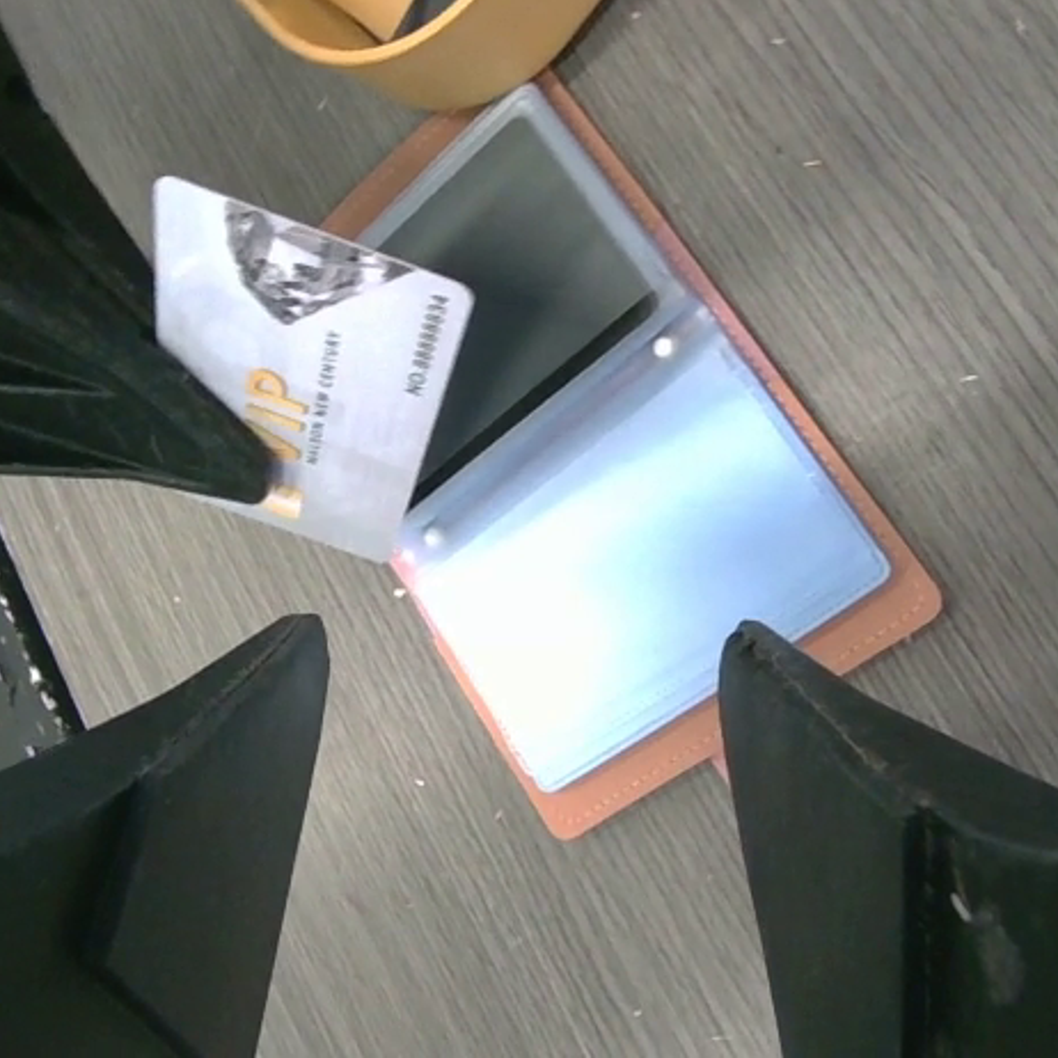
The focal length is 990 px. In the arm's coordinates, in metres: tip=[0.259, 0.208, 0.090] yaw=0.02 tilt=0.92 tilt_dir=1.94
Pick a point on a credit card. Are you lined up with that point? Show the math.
Credit card: pixel (308, 324)
Where the gripper would land if lowered vertically: (657, 594)
Offset right in the picture ≈ -0.043 m
Offset up in the picture ≈ 0.051 m
Picture right, in the arm's axes = (cos(yaw), sin(yaw)) = (cos(0.02), sin(0.02)) = (1.000, 0.020)
Picture up, in the arm's axes = (-sin(yaw), cos(yaw)) = (-0.020, 1.000)
Move = offset right × picture right + offset up × picture up = -0.043 × (1.000, 0.020) + 0.051 × (-0.020, 1.000) = (-0.044, 0.050) m
Target = tip + move = (0.259, 0.208) + (-0.044, 0.050) = (0.215, 0.258) m
Distance to move = √((-0.044)² + 0.050²) = 0.067 m
Lined up (within 0.02 m)? 0.067 ≥ 0.02, so no
